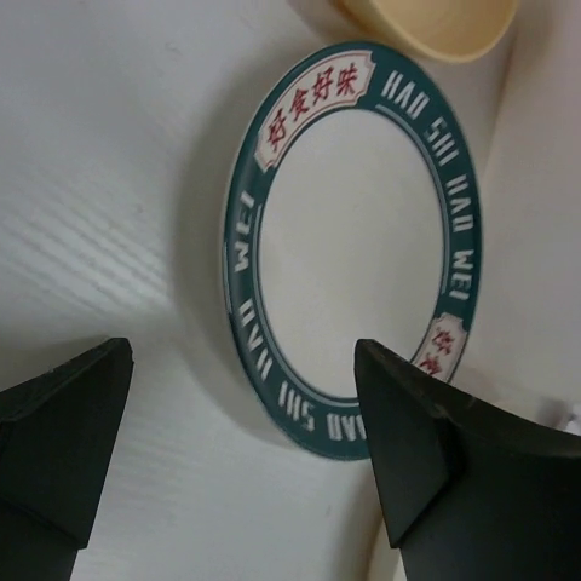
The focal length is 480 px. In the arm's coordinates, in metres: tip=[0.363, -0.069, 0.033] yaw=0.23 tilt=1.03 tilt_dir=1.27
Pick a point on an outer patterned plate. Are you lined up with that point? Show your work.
Outer patterned plate: at (352, 75)
Where the gripper would land if it went straight down: (200, 339)
Gap right in the image: about 0.066 m
Gap up in the image: about 0.105 m
Image right, in the arm's axes = (cos(yaw), sin(yaw)) = (cos(0.23), sin(0.23)) = (0.974, 0.228)
Image up, in the arm's axes = (-sin(yaw), cos(yaw)) = (-0.228, 0.974)
Move = gap right * image right + gap up * image up = 0.066 * (0.974, 0.228) + 0.105 * (-0.228, 0.974) = (0.040, 0.117) m
New position = tip + move = (0.363, -0.069) + (0.040, 0.117) = (0.403, 0.048) m
Distance to move = sqrt(0.040^2 + 0.117^2) = 0.124 m
Lined up (within 0.02 m)? 0.124 >= 0.02, so no
